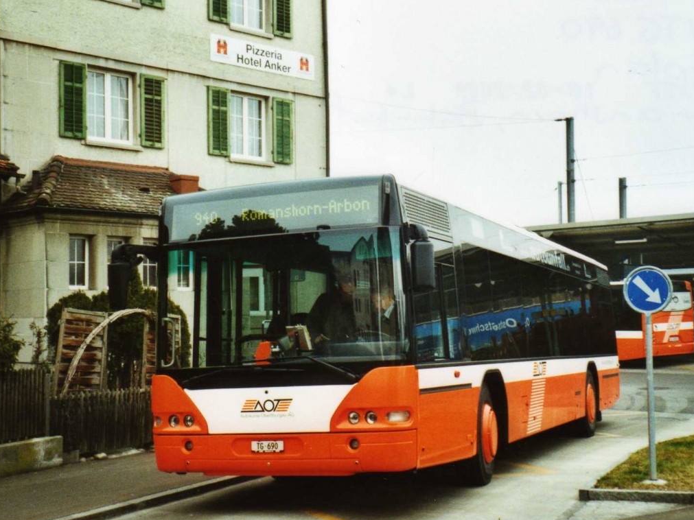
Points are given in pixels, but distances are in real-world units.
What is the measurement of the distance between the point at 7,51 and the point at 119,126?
3.29 meters

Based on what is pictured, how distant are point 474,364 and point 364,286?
2123mm

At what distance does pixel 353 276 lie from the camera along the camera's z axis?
8710mm

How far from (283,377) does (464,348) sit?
2161 millimetres

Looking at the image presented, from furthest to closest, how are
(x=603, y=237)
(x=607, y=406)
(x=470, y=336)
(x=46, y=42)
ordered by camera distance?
(x=603, y=237)
(x=46, y=42)
(x=607, y=406)
(x=470, y=336)

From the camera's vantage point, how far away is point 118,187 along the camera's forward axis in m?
23.9

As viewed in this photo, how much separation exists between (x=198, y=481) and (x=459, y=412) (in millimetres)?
3252

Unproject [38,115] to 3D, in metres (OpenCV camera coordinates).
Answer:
(-7.00, -3.28, 23.30)

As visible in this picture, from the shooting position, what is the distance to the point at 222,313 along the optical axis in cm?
913

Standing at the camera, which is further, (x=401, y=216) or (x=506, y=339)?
(x=506, y=339)

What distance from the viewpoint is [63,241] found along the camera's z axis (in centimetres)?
2240

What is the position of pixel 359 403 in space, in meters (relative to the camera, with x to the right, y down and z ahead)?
(0.10, 1.18, 8.47)

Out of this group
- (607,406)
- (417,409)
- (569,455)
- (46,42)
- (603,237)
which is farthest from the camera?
(603,237)

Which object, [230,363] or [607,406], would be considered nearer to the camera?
[230,363]

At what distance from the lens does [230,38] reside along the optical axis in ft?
89.6

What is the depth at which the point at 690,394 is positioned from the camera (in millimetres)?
22466

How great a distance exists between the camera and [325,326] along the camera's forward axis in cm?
869

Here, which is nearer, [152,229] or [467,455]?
[467,455]

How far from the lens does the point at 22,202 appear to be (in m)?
22.5

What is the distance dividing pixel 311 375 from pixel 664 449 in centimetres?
582

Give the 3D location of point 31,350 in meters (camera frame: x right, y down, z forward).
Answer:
(-6.70, 1.93, 21.76)

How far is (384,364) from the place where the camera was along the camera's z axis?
851 cm

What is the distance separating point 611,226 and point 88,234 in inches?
749
